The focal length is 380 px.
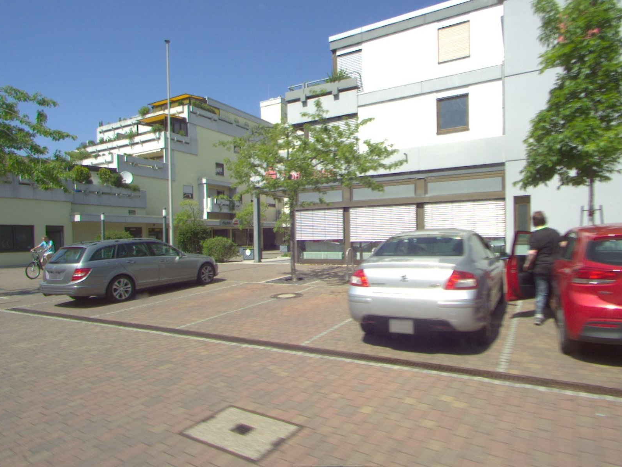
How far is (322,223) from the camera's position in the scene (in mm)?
16494

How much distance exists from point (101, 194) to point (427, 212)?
80.1 ft

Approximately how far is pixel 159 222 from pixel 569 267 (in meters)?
29.8

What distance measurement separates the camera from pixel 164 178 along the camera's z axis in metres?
34.9

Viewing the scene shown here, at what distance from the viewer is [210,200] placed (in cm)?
3772

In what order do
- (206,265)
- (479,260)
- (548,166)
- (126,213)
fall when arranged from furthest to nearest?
(126,213) → (206,265) → (548,166) → (479,260)

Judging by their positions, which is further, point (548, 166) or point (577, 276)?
point (548, 166)

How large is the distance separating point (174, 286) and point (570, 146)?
10.8 m

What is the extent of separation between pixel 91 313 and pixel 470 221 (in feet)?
37.9

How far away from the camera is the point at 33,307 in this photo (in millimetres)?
9397

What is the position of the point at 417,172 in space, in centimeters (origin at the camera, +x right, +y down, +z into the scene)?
(407, -223, 1438)

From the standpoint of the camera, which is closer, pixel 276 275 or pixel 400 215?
pixel 276 275

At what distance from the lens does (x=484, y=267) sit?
4.81m

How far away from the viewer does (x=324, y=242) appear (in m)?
16.9

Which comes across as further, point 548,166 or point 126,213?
point 126,213

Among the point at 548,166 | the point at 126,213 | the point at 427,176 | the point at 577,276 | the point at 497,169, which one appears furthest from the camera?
the point at 126,213

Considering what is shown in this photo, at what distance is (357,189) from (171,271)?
8.19 m

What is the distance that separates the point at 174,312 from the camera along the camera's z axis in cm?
787

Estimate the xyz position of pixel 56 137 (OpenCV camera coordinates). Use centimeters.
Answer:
(-691, -249, 1090)

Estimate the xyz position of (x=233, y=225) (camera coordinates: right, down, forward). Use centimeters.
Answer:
(-776, -73, 3910)

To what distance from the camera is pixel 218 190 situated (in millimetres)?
40508

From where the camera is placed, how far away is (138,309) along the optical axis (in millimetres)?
8419

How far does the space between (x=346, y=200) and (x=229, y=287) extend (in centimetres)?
684
